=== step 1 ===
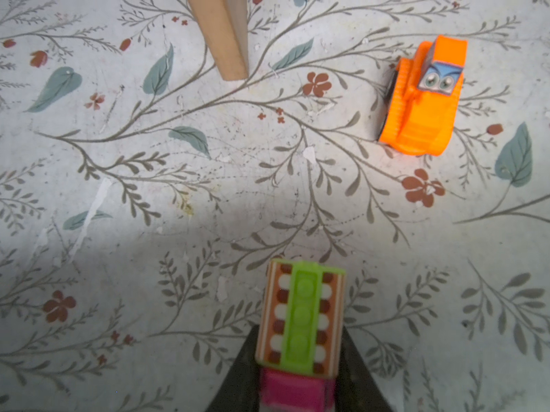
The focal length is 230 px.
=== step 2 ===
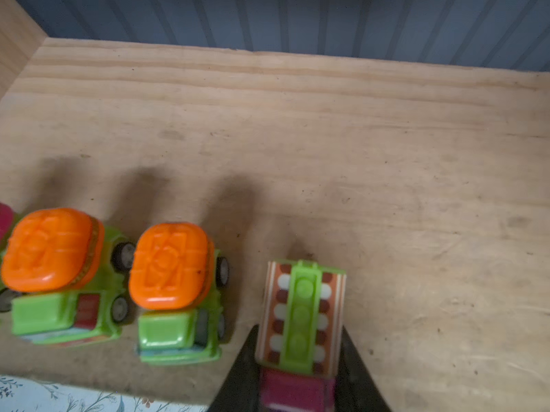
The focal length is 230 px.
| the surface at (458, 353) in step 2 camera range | 9cm. |
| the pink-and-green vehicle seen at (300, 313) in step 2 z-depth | 7cm. |
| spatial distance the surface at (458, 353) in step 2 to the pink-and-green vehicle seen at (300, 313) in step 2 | 8cm. |
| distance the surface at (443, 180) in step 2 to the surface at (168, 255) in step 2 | 14cm. |
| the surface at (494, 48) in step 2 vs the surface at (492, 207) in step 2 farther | The surface at (494, 48) in step 2. |
